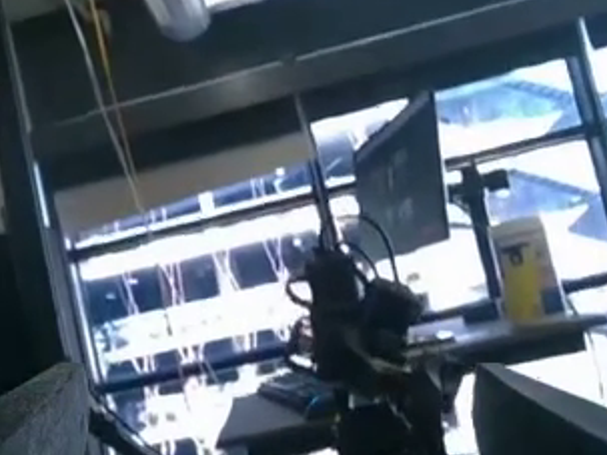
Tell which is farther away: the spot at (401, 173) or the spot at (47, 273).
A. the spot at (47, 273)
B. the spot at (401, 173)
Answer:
B
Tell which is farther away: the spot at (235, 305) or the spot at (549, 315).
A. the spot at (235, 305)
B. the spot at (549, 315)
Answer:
A
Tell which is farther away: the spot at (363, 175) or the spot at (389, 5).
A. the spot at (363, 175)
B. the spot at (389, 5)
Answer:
B
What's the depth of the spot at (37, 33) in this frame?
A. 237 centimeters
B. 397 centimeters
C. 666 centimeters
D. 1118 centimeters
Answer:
B
